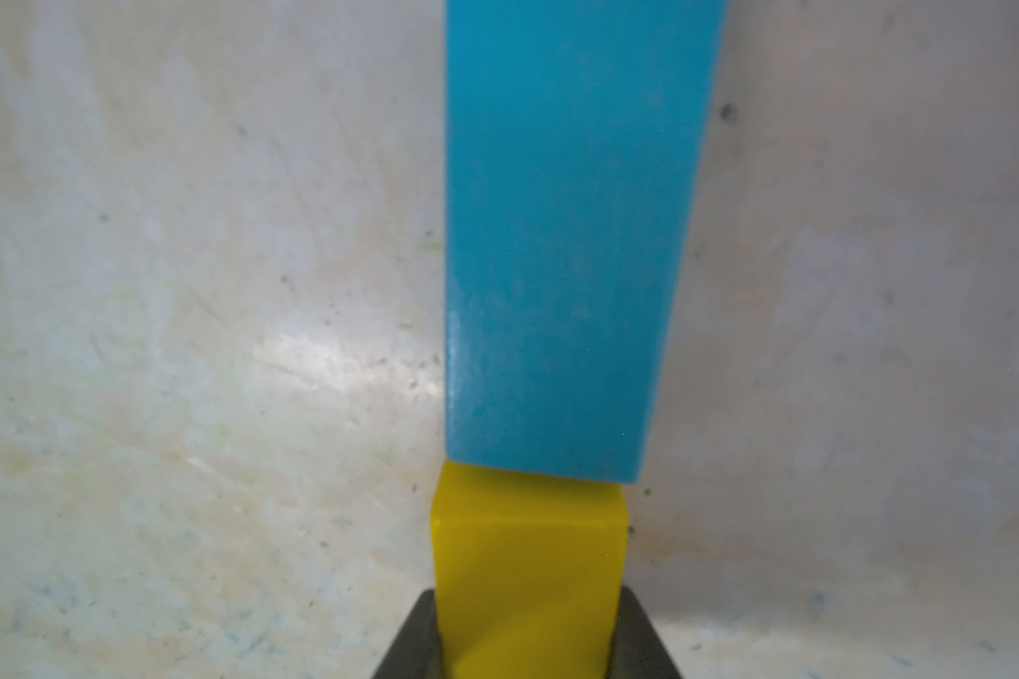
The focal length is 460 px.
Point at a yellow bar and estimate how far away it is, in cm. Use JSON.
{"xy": [527, 534], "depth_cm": 6.8}
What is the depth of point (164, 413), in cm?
8.9
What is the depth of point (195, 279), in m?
0.078
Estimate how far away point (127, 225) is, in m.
0.075
